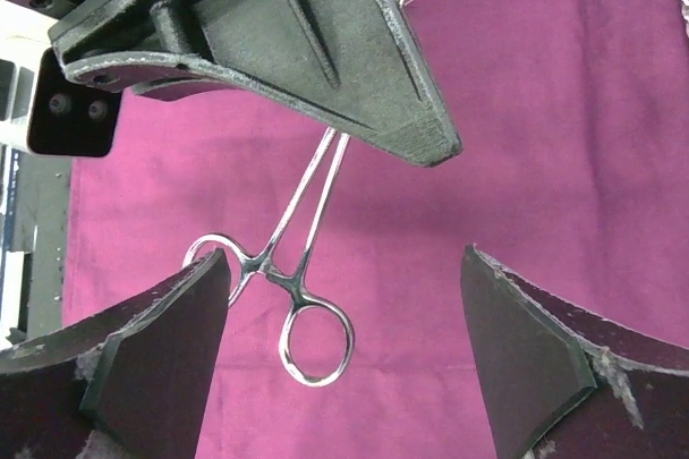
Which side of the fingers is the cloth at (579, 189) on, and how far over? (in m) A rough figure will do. right: 0.12 metres
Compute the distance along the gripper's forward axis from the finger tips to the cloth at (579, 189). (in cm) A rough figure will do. 8 centimetres
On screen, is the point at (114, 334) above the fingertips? no
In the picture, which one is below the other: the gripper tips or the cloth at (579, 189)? the gripper tips
